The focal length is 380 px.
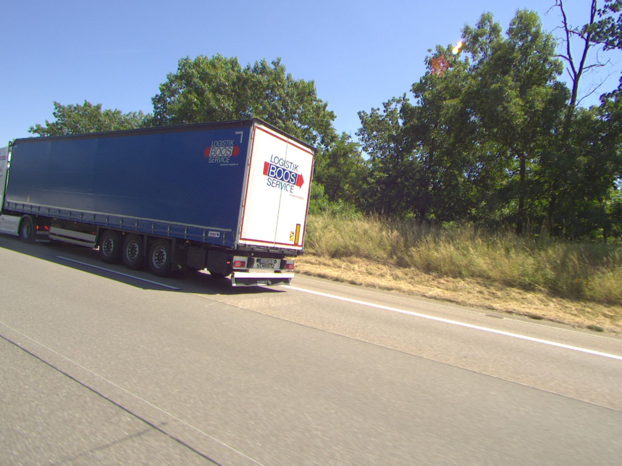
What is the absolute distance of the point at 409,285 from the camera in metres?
14.4

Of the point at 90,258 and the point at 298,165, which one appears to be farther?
the point at 90,258

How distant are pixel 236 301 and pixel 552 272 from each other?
11.4m

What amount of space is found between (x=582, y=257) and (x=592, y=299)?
2128 millimetres

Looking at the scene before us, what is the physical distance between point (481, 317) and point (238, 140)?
819 cm

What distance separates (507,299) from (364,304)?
559 cm

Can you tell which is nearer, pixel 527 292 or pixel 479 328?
pixel 479 328

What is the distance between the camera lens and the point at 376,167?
2499 centimetres

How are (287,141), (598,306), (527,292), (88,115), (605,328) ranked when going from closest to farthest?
(287,141), (605,328), (598,306), (527,292), (88,115)

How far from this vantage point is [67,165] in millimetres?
14001

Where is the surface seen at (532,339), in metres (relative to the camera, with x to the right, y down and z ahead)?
(4.88, 2.27, 8.08)

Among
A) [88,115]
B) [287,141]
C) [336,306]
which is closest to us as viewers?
[287,141]

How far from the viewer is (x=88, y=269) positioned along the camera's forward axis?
1065 cm

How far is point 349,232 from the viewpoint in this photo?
19.1m

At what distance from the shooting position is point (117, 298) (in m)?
7.30

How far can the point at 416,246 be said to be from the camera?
1666 cm

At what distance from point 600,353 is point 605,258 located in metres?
7.67

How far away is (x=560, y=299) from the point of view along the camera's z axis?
12355mm

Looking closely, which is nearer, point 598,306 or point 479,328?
point 479,328

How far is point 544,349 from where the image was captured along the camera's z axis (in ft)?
23.6

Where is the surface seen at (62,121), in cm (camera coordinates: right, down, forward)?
(-3323, -1435, 5423)

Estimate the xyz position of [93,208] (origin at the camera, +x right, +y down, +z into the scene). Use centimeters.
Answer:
(-690, -75, 1276)

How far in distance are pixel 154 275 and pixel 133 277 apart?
844 millimetres
